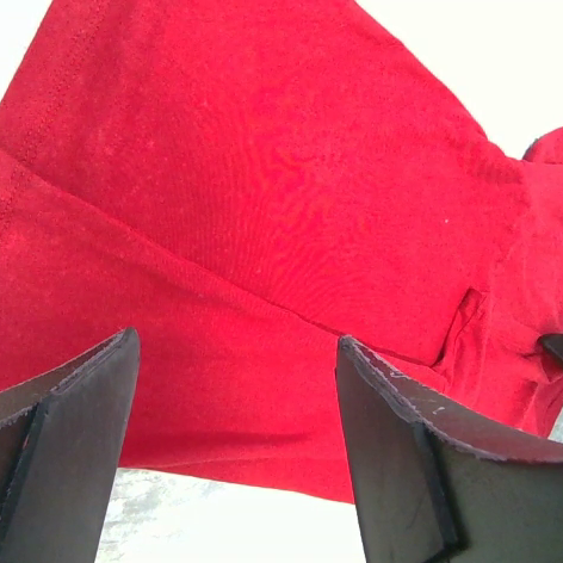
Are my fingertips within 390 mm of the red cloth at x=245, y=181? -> yes
